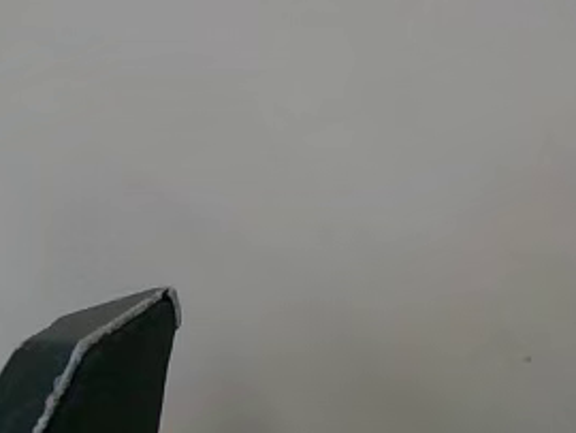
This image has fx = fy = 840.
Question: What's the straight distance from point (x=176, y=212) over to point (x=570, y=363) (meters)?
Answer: About 0.09 m.

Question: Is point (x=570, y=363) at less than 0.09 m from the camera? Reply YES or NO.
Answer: NO

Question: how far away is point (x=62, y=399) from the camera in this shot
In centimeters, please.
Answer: Estimated at 7 cm.

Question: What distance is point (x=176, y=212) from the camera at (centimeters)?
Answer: 18 cm, roughly.

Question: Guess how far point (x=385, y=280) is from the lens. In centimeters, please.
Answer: Estimated at 15 cm.

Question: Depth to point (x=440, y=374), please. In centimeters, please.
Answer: It's roughly 13 cm from the lens.

